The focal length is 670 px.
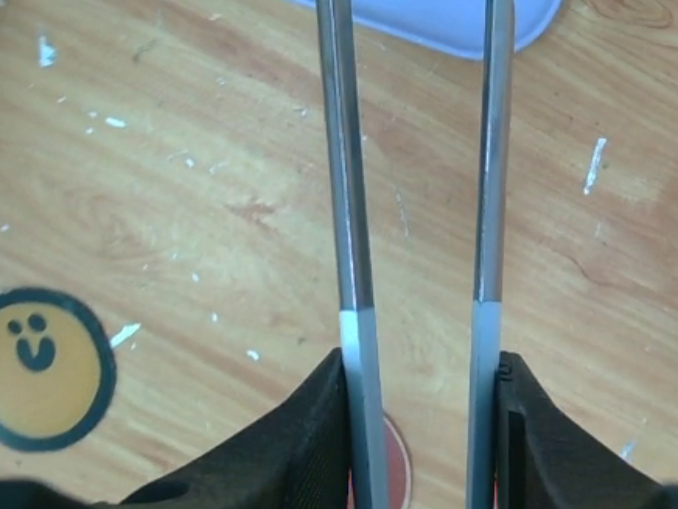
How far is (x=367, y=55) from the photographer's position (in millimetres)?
299

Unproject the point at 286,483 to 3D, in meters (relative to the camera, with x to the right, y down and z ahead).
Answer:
(-0.006, 0.027, 0.079)

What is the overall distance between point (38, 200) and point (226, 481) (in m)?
0.30

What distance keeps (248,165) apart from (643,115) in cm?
18.0

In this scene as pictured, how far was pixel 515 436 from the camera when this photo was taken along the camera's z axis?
0.09 meters

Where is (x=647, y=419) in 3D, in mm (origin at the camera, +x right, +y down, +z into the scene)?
(151, 81, 304)

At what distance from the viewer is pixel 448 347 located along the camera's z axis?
12.55 inches

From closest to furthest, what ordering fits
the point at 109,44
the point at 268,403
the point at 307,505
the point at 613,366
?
the point at 307,505, the point at 613,366, the point at 109,44, the point at 268,403

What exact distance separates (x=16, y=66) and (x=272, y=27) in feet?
0.40

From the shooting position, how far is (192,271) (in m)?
0.34

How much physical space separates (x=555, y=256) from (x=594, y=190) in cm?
3.5

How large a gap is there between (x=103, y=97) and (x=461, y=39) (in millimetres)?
165

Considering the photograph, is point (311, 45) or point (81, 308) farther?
point (81, 308)

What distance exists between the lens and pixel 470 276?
309mm

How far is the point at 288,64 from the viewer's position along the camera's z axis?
30.8cm

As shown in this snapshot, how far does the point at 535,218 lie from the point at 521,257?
19mm

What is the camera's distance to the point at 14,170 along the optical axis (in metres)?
0.35

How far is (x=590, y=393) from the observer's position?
0.31 metres

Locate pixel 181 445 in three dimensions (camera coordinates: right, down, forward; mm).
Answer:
(-79, 99, 360)

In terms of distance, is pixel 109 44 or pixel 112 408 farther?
pixel 112 408

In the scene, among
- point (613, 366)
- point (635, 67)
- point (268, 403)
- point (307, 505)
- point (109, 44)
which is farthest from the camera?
point (268, 403)

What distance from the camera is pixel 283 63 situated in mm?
308

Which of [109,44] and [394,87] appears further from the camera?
[109,44]
